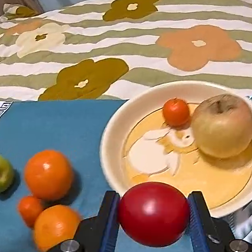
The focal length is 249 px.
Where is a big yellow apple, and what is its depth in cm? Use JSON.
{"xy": [223, 126], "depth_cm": 24.2}
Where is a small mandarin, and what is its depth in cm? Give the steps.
Location: (176, 111)
Edge pixels: (173, 98), (179, 128)
Apparent size = sqrt((179 - 173)^2 + (128 - 98)^2) = 31 px
True size: about 3.9 cm
Depth = focal length * true size / apparent size = 249 * 3.9 / 31 = 31.3 cm
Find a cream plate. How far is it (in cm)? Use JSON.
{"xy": [111, 144], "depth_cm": 29.5}
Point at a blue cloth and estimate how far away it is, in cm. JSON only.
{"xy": [71, 123], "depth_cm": 37.1}
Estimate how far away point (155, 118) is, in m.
0.34
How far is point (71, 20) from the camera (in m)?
1.08
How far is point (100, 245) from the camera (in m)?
0.08
